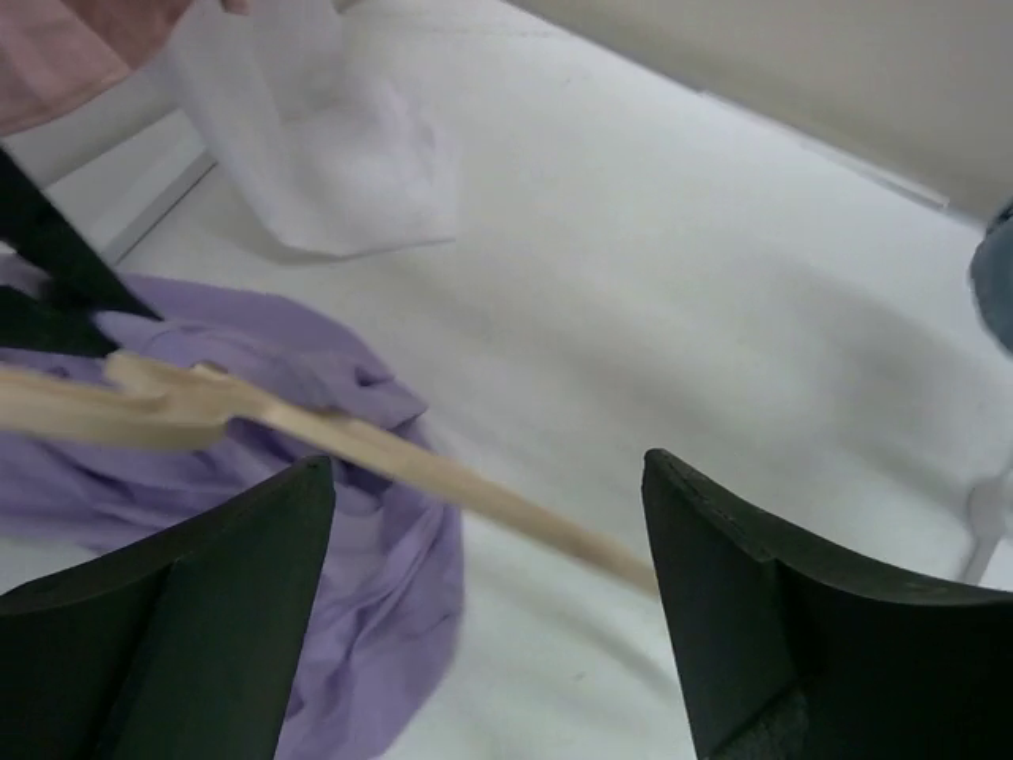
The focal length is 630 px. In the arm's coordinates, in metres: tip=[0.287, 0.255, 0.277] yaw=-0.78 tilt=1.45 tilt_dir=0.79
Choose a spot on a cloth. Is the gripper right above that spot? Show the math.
Cloth: at (382, 637)
Spot straight below the gripper: (536, 658)
Error right in the picture ~ -0.084 m
Error up in the picture ~ 0.008 m
Picture right, in the arm's axes = (cos(yaw), sin(yaw)) = (cos(-0.78), sin(-0.78)) = (0.711, -0.703)
Picture up, in the arm's axes = (-sin(yaw), cos(yaw)) = (0.703, 0.711)
Move = error right * picture right + error up * picture up = -0.084 * (0.711, -0.703) + 0.008 * (0.703, 0.711) = (-0.054, 0.065) m
Target = tip + move = (0.287, 0.255) + (-0.054, 0.065) = (0.233, 0.320) m
Length of the move = sqrt((-0.054)**2 + 0.065**2) = 0.085 m
Lined up (within 0.02 m)? 0.085 >= 0.02, so no
